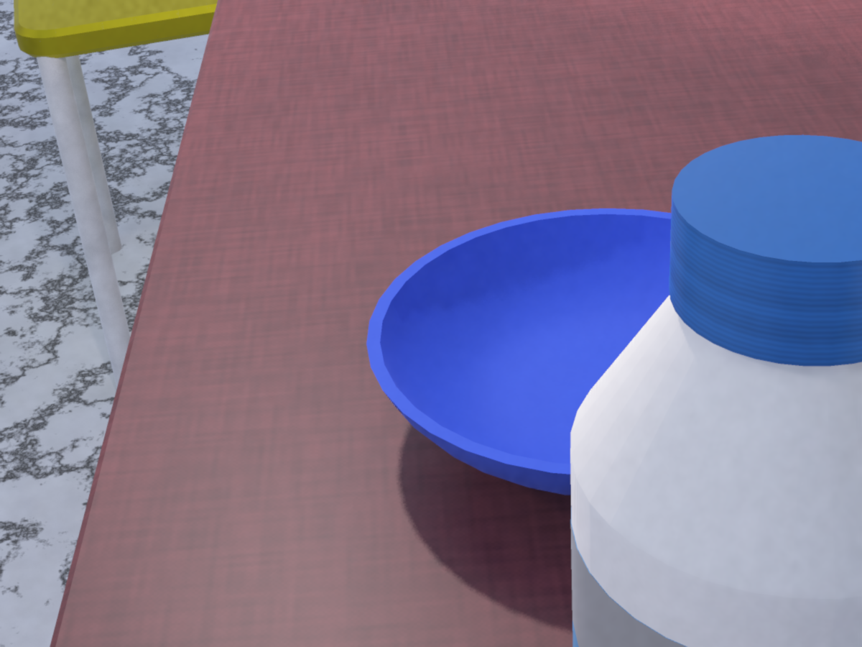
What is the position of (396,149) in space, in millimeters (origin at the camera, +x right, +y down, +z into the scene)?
(-11, -56, 434)

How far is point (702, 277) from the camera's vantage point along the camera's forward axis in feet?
0.483

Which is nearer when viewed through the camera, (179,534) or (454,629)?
(454,629)

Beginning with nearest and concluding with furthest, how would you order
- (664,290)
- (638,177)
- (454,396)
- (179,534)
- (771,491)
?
(771,491) → (179,534) → (454,396) → (664,290) → (638,177)

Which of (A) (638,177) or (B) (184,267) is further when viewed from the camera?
(A) (638,177)

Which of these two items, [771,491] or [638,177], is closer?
[771,491]

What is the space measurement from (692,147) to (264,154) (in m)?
0.137

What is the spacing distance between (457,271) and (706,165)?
17.6 centimetres

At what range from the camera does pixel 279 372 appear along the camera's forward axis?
0.333 m

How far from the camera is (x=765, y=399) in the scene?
5.83 inches

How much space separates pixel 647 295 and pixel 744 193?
18.5cm

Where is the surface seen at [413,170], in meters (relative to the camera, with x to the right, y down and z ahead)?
(-0.005, -0.048, 0.421)

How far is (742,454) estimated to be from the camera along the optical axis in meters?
0.149

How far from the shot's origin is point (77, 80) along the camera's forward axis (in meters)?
1.743

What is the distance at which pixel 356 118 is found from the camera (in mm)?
456

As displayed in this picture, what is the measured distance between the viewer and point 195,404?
32.5 centimetres

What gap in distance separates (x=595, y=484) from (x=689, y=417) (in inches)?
0.65

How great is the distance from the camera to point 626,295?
337 mm

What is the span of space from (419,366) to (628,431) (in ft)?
0.498

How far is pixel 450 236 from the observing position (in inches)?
15.13

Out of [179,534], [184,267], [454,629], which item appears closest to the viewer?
[454,629]

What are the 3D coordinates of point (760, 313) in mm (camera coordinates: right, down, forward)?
(35, -1, 144)

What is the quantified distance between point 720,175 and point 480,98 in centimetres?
31.4
